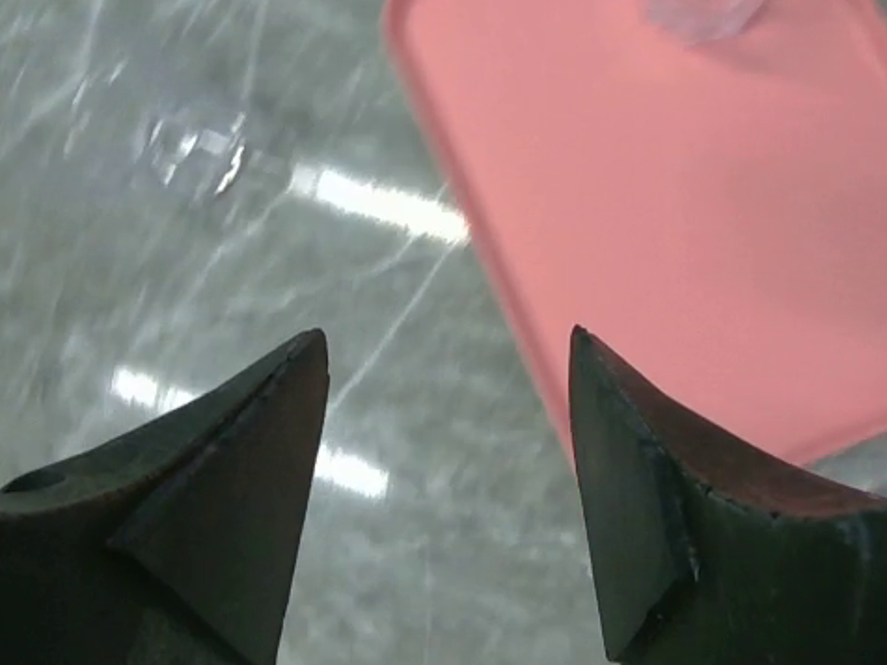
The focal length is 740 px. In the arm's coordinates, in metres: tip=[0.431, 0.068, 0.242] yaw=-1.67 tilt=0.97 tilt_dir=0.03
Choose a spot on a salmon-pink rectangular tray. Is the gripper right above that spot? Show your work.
Salmon-pink rectangular tray: at (751, 205)
Where the gripper would land: (550, 331)
Gap right in the picture ≈ 0.099 m
Gap up in the picture ≈ 0.061 m
Picture right, in the arm's axes = (cos(yaw), sin(yaw)) = (cos(-1.67), sin(-1.67)) = (-0.099, -0.995)
Picture up, in the arm's axes = (-sin(yaw), cos(yaw)) = (0.995, -0.099)
Move = gap right × picture right + gap up × picture up = 0.099 × (-0.099, -0.995) + 0.061 × (0.995, -0.099) = (0.051, -0.105) m
Goal = tip + move = (0.431, 0.068) + (0.051, -0.105) = (0.482, -0.037) m
Length of the move = √(0.051² + (-0.105)²) = 0.117 m
Lined up (within 0.02 m)? 0.117 ≥ 0.02, so no
